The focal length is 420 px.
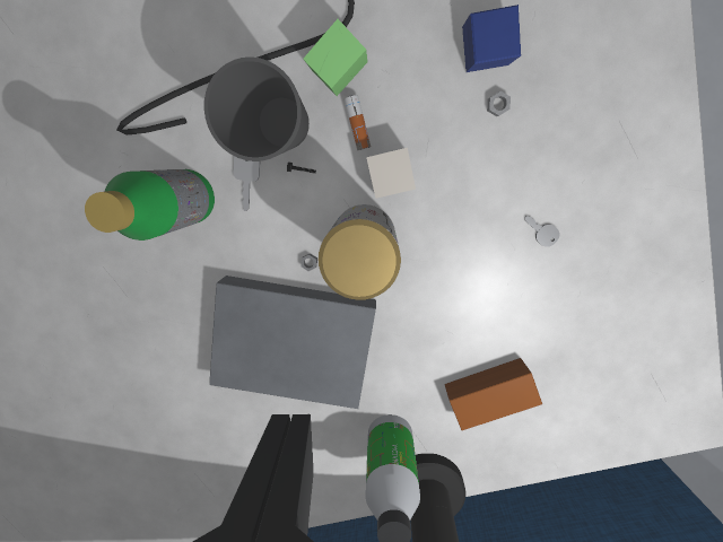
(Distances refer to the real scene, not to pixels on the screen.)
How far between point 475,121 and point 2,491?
746 millimetres

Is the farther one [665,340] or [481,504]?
[481,504]

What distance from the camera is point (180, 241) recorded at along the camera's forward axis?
18.05 inches

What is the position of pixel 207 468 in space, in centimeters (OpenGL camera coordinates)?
(-19.5, -25.0, -53.2)

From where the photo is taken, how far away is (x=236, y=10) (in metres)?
0.399

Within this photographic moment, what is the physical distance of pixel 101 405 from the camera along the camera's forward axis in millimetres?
516

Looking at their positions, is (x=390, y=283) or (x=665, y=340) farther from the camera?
(x=665, y=340)

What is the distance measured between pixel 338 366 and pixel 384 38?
1.090 feet

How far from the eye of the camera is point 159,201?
1.124 ft

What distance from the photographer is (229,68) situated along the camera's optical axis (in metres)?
0.315

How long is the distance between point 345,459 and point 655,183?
1.514 ft

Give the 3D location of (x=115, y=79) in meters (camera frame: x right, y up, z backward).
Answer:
(-0.245, 0.191, -0.419)

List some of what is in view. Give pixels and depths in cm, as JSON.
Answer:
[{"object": "battery", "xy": [357, 122], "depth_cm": 40.6}, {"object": "block", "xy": [391, 173], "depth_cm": 39.4}, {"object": "nut", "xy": [308, 256], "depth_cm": 44.8}, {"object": "bottle", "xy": [150, 202], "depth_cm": 33.6}, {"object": "can", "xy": [360, 253], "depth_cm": 32.9}, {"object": "cup", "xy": [254, 110], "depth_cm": 40.2}]

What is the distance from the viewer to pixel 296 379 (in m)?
0.461

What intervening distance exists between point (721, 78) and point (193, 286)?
4.951ft

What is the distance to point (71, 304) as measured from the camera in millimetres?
483

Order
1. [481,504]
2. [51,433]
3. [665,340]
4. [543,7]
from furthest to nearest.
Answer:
[481,504]
[51,433]
[665,340]
[543,7]

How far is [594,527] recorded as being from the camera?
1.993 ft
